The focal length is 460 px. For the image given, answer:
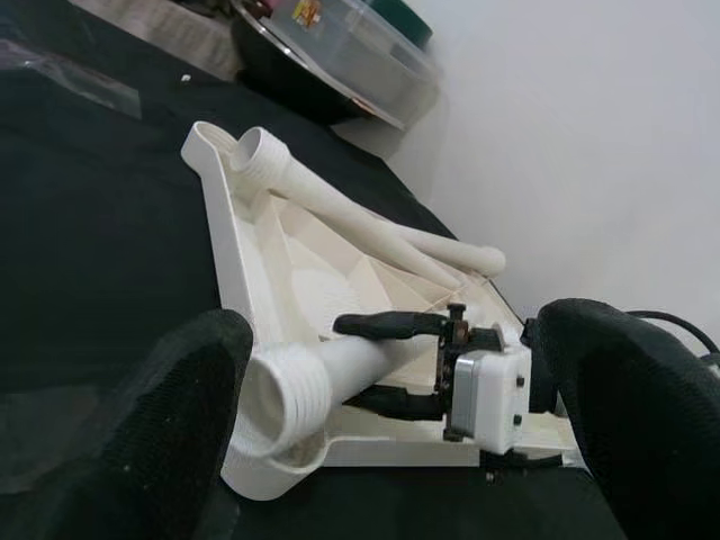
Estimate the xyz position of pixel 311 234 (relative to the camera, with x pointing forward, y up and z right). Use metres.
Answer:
(0.456, 0.032, -0.055)

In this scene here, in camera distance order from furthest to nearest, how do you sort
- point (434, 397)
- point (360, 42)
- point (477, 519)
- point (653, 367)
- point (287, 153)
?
1. point (360, 42)
2. point (287, 153)
3. point (477, 519)
4. point (434, 397)
5. point (653, 367)

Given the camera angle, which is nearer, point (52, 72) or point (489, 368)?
point (489, 368)

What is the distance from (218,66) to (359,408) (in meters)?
0.80

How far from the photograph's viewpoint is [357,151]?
90.9cm

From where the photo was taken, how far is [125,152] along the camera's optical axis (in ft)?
1.25

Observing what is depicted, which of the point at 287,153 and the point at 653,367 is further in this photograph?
the point at 287,153

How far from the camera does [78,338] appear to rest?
24.0cm

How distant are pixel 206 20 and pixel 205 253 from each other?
0.73 meters

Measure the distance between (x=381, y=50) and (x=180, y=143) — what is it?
0.49 meters

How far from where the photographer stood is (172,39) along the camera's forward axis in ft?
2.90

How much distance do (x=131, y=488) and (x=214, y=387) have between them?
23 millimetres

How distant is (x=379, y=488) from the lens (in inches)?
11.72

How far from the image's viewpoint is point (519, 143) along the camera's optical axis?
2.812 ft

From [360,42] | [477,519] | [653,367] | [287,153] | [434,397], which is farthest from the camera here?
[360,42]

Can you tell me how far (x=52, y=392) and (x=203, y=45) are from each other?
0.88 meters

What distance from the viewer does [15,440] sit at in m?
0.19

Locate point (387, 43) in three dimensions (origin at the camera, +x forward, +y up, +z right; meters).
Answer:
(0.811, 0.396, 0.036)

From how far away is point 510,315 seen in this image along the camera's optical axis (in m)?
0.69

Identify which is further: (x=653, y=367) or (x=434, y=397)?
(x=434, y=397)

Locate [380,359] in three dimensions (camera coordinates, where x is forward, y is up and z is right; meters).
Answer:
(0.286, -0.058, 0.009)

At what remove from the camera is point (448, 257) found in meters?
0.66

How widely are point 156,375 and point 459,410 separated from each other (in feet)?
0.63
